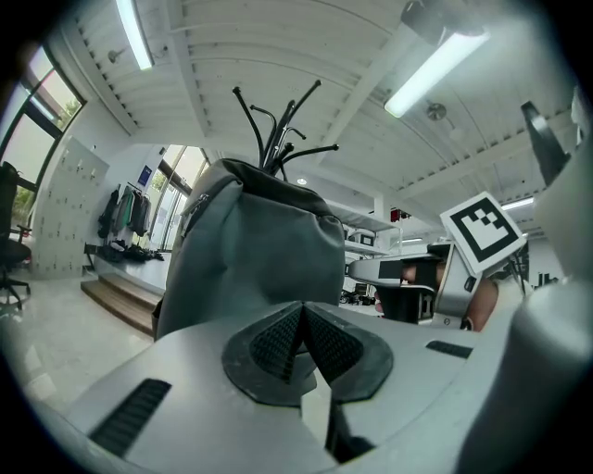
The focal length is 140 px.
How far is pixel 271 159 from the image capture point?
364 mm

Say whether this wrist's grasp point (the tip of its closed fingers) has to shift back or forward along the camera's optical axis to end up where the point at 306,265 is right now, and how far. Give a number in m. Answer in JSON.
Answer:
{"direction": "forward", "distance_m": 0.103}

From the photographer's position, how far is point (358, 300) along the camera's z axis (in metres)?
1.742

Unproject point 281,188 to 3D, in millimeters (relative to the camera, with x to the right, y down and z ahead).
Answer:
(-30, -83, 231)

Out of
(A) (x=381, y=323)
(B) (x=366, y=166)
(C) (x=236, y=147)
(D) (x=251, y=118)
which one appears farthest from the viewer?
(B) (x=366, y=166)

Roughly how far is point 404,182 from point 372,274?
3104 millimetres

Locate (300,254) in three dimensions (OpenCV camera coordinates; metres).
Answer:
(0.003, 0.027, 0.215)

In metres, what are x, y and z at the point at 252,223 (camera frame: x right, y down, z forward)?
(-0.069, -0.020, 0.201)

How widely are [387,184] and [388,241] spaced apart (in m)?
1.226

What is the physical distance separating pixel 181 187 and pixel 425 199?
6912mm

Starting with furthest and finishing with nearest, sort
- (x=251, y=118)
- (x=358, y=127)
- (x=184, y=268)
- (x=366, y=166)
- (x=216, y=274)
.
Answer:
(x=366, y=166) > (x=358, y=127) > (x=251, y=118) > (x=216, y=274) > (x=184, y=268)

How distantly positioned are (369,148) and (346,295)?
2.188m

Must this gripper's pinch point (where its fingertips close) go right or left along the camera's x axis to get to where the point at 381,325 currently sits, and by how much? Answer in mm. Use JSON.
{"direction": "right", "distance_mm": 39}

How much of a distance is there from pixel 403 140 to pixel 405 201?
1.620 m

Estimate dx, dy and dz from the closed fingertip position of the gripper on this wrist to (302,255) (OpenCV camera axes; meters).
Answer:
(-0.002, -0.025, 0.105)

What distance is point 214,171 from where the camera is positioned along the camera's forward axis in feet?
0.536

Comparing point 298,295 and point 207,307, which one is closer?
point 207,307

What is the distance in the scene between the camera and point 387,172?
7.030 ft

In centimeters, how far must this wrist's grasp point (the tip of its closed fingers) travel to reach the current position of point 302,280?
9.7

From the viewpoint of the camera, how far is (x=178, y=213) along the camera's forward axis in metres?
3.870

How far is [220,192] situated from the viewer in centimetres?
15.1

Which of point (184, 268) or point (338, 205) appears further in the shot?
point (338, 205)

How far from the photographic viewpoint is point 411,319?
0.381 feet

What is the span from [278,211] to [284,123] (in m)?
0.387

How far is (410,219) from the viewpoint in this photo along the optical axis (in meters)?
4.414

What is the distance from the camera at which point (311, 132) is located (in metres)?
1.716

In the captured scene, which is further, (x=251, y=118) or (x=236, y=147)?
(x=236, y=147)
